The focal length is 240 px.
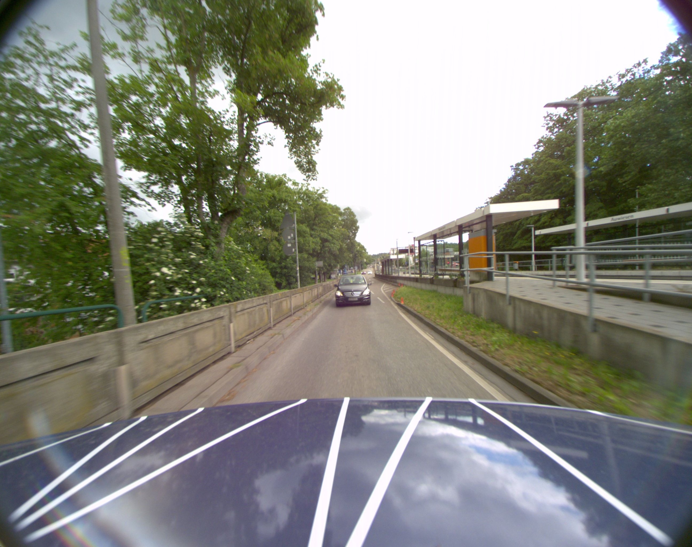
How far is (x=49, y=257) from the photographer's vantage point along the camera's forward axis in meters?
7.81

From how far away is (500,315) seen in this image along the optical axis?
5.42 m

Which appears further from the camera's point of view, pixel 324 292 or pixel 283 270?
pixel 283 270

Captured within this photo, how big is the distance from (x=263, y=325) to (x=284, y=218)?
19.2ft

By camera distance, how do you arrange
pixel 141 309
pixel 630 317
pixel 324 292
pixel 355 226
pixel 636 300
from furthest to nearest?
pixel 355 226 → pixel 324 292 → pixel 141 309 → pixel 636 300 → pixel 630 317

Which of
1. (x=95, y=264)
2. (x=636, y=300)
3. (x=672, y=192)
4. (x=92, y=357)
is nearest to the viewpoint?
(x=92, y=357)

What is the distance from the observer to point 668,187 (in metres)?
19.0

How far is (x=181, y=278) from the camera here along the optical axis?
8431 mm

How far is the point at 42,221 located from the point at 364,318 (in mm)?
9779

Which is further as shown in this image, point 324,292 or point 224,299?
point 324,292

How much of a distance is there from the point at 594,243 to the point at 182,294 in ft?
127

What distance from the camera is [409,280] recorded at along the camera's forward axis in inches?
835

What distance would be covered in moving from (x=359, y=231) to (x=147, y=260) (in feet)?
121

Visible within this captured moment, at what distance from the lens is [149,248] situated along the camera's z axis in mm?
7906

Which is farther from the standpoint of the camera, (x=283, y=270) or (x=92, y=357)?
(x=283, y=270)

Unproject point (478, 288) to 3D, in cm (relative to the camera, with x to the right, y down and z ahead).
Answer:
(504, 45, 936)

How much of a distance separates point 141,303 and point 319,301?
877cm

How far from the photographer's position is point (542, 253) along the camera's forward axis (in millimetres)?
38249

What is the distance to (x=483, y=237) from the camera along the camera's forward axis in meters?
8.95

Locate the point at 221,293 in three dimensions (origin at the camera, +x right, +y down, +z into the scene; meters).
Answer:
(-4.72, 0.66, 9.14)

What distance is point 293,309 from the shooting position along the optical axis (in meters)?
9.00

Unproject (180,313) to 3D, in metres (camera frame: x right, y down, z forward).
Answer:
(-5.27, 1.16, 7.65)

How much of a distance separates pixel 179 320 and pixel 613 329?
10266mm
